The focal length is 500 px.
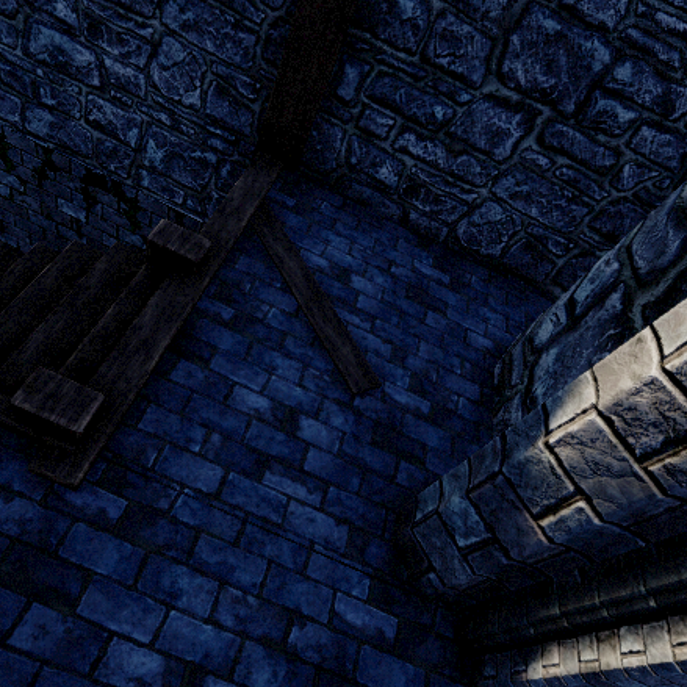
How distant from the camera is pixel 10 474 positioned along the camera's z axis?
7.03 ft

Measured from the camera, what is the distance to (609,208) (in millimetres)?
4481

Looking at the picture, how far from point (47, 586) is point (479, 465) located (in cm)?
198

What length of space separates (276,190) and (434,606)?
344 centimetres

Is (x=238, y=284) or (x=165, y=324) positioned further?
(x=238, y=284)

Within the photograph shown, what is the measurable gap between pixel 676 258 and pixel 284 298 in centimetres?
226

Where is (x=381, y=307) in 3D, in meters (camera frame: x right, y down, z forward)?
(0.27, -0.26, 4.02)

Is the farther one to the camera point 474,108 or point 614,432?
point 474,108

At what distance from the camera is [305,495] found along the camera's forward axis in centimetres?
273

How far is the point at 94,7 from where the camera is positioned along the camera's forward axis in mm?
4166

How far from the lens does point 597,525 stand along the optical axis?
1.84 meters

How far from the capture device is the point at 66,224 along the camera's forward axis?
226 inches

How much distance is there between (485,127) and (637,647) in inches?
144

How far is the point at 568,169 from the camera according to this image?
4.34m

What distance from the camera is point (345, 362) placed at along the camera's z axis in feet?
11.3

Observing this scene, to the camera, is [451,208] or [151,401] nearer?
[151,401]

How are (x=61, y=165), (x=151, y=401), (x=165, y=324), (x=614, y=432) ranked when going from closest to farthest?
(x=614, y=432), (x=151, y=401), (x=165, y=324), (x=61, y=165)

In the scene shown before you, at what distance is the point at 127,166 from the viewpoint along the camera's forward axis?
5073mm

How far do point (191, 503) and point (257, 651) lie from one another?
77 centimetres

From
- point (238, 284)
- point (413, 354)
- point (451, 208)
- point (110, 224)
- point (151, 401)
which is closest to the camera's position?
point (151, 401)

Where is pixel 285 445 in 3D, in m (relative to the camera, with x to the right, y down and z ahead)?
(-0.35, 0.61, 2.88)

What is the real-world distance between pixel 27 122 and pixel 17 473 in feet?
14.1

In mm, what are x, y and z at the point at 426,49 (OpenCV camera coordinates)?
(564, -2098, 3971)
